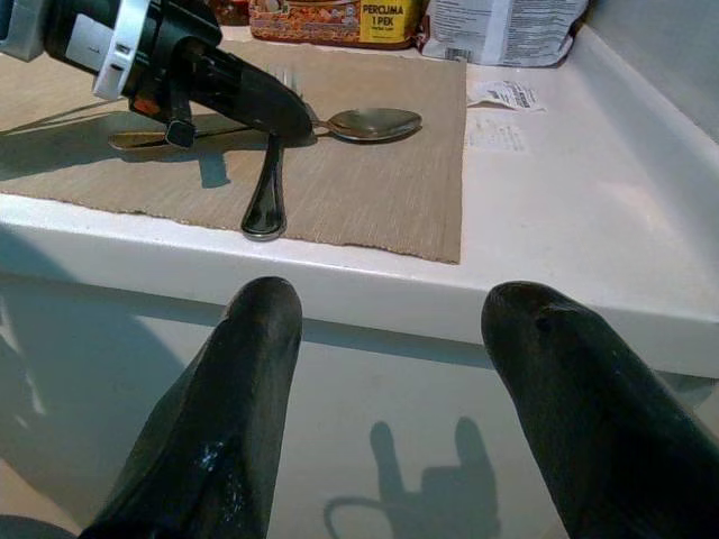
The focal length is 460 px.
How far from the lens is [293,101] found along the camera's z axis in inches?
10.74

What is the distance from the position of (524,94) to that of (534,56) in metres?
0.088

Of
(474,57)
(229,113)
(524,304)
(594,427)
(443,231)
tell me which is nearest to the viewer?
(594,427)

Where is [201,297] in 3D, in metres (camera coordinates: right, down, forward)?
(-0.078, 0.016, 0.226)

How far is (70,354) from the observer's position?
292 mm

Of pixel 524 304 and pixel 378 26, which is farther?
pixel 378 26

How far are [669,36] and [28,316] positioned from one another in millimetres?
439

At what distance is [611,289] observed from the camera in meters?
0.198

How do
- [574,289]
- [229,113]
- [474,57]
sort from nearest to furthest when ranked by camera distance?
1. [574,289]
2. [229,113]
3. [474,57]

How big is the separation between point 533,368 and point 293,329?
0.158 feet

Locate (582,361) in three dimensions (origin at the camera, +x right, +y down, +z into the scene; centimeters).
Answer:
(3.4, 1.4, 6.8)

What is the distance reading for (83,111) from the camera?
320 mm

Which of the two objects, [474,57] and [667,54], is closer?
[667,54]

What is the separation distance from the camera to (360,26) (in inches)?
18.62

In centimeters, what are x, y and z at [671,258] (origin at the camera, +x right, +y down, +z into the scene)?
(14.9, -0.3, 21.5)

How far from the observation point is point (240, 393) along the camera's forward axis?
6.3 cm

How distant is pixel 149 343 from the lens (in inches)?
10.58

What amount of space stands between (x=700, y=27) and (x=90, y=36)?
1.069 ft

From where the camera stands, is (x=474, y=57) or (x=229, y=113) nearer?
(x=229, y=113)

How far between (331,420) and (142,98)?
214mm

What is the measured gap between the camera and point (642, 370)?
0.214 feet

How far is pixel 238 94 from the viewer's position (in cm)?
24.4

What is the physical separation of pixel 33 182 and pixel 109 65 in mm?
87
